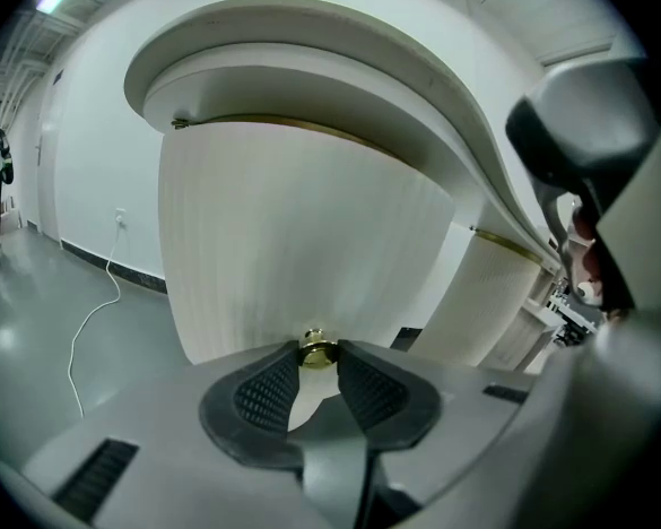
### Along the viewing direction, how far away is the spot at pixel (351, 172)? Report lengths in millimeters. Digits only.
88

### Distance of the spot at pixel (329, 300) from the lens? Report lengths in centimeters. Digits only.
11.3

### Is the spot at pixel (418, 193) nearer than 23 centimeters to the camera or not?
yes

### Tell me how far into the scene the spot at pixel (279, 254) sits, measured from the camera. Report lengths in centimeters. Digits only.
9.9

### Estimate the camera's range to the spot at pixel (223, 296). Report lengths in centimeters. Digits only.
10.3

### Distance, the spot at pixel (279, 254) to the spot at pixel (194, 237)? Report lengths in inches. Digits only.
2.3

